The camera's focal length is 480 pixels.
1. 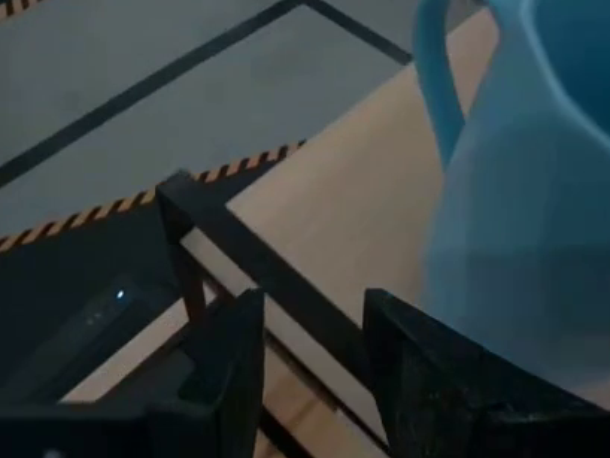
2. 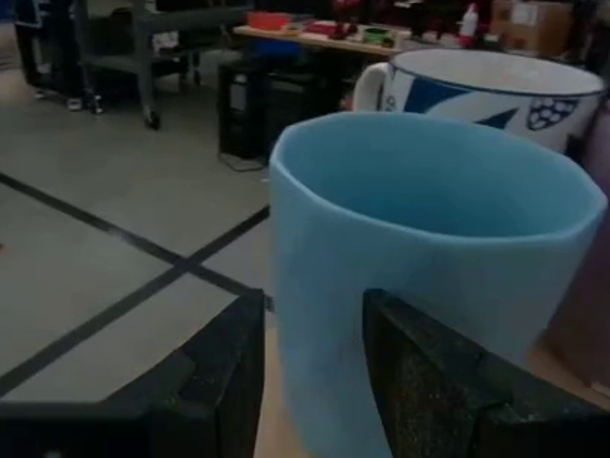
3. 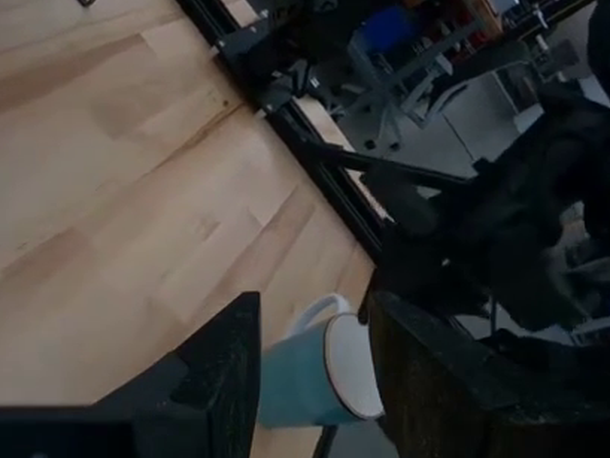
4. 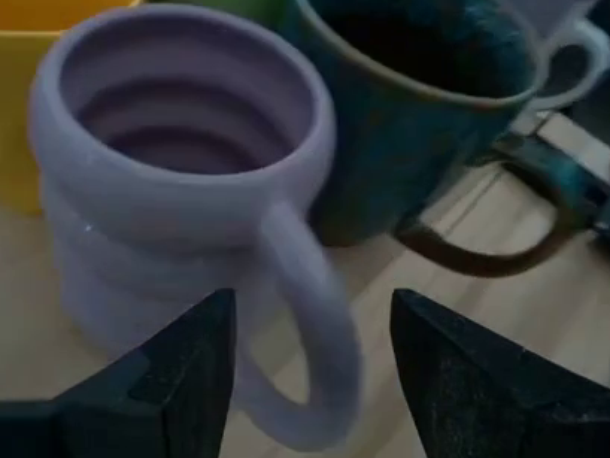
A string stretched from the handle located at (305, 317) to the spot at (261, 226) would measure 2.4 cm.
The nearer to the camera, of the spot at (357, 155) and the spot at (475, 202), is the spot at (357, 155).
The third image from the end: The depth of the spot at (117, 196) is 240.7 cm.
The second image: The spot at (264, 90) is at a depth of 270.2 cm.
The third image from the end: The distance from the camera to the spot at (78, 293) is 173.5 cm.
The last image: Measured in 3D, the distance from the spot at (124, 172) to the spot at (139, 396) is 6.3 cm.
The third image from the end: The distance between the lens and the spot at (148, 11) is 317.2 cm.
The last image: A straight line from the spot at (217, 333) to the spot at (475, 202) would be 49.4 cm long.
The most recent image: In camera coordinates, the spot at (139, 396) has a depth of 6.0 cm.
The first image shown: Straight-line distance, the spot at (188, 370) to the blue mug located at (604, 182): 7.1 cm.
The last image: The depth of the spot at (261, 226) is 11.8 cm.
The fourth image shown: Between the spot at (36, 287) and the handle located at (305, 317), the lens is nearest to the handle located at (305, 317).
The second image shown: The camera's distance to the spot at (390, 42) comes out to 255.9 cm.
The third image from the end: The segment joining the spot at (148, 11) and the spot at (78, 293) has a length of 223.4 cm.
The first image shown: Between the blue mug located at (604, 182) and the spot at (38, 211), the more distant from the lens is the spot at (38, 211).
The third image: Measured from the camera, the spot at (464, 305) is 35.8 cm away.
